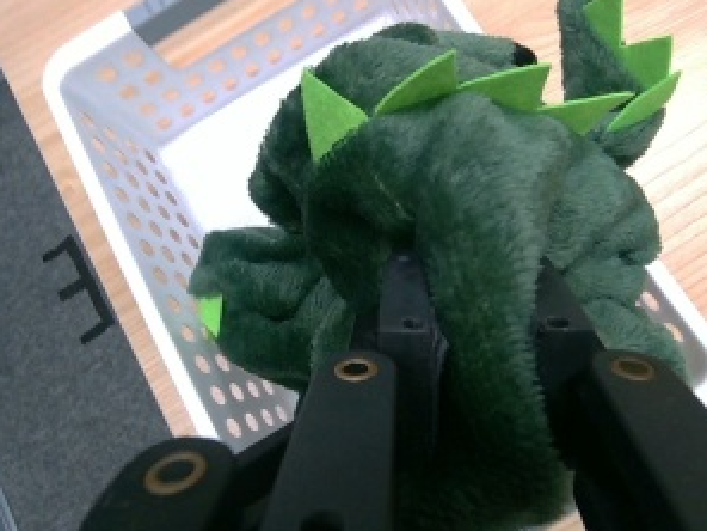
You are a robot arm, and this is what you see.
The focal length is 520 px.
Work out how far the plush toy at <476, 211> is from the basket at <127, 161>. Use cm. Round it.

23 centimeters

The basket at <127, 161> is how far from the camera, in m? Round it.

0.26 meters

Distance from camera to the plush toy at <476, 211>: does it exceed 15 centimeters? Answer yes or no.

no

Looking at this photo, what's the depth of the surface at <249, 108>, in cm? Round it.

30 centimeters

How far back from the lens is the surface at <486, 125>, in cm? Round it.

8 centimeters

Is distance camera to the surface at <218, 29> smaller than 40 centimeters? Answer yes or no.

yes

